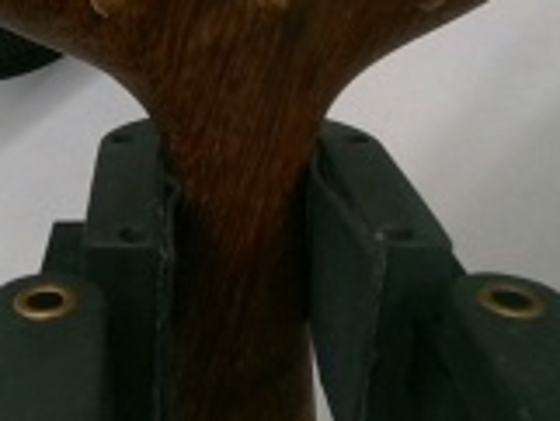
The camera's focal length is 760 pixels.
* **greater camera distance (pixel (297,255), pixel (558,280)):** Pixel (558,280).
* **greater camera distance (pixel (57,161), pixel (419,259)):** Pixel (57,161).
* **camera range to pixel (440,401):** 3 inches.
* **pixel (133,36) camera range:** 3 inches.
